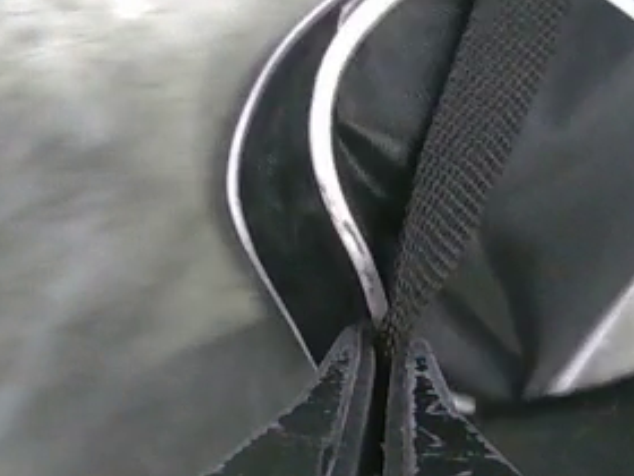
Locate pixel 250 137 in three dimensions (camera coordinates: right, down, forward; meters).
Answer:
(-0.012, -0.019, 0.167)

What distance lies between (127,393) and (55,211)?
35 millimetres

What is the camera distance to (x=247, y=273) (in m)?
0.17

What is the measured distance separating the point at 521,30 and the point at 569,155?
28 mm

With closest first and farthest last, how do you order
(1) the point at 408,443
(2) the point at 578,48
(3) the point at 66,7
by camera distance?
(1) the point at 408,443, (3) the point at 66,7, (2) the point at 578,48

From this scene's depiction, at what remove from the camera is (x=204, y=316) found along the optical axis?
171 millimetres

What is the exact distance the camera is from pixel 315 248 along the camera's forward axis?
160 millimetres

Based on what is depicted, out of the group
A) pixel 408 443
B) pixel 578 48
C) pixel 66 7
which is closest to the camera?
pixel 408 443

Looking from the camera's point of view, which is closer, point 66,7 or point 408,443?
point 408,443

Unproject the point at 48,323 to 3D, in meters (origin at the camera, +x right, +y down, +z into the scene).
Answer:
(-0.044, 0.014, 0.155)

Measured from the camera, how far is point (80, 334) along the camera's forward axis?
0.16 meters

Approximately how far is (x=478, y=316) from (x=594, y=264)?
3.5 centimetres

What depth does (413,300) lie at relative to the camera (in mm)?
148

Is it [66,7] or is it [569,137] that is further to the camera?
[569,137]

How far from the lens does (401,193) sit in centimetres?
15.8

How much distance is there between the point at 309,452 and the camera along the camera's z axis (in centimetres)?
9.4

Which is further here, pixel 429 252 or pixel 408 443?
pixel 429 252

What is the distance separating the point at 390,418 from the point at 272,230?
0.07 meters

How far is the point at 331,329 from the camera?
0.532 feet

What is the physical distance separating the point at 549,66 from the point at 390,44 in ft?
0.10

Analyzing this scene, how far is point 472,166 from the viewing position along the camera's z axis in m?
0.16

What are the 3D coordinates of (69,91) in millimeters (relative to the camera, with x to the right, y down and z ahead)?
(-40, -24, 153)

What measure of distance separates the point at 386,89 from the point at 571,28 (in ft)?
0.14
